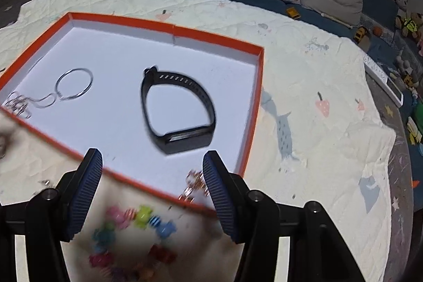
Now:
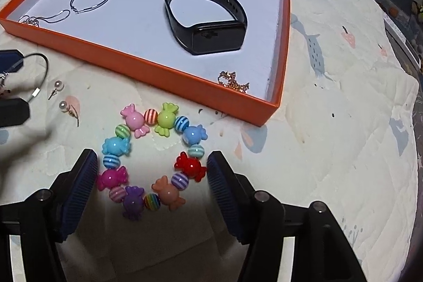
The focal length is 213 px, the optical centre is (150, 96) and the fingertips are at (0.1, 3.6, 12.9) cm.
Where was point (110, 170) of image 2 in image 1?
[100, 254]
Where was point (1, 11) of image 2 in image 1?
out of view
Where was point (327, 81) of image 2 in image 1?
[293, 162]
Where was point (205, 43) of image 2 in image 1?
[177, 145]
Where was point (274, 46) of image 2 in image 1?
[242, 140]
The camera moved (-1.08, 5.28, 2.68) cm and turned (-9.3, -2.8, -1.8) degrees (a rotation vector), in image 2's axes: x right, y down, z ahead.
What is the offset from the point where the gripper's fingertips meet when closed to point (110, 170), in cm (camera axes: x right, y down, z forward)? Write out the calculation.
Same point in image 1: (100, 254)
Lens distortion: too large to triangulate
Estimated depth ≈ 11.2 cm
Right of the camera ≈ -2.2 cm
Down from the camera ≈ 4.1 cm
Offset = (right, down, depth) − fingertips = (-2.2, 4.1, 11.2) − (0.1, 3.6, 12.9) = (-2.3, 0.5, -1.7) cm
Between the fingers? maybe
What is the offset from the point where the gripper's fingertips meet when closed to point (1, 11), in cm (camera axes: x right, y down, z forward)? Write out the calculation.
Same point in image 1: out of view, so can't triangulate
Estimated depth ≈ 20.0 cm
Right of the camera ≈ -18.3 cm
Down from the camera ≈ -10.4 cm
Offset = (right, down, depth) − fingertips = (-18.3, -10.4, 20.0) − (0.1, 3.6, 12.9) = (-18.4, -14.0, 7.1) cm
Between the fingers? no
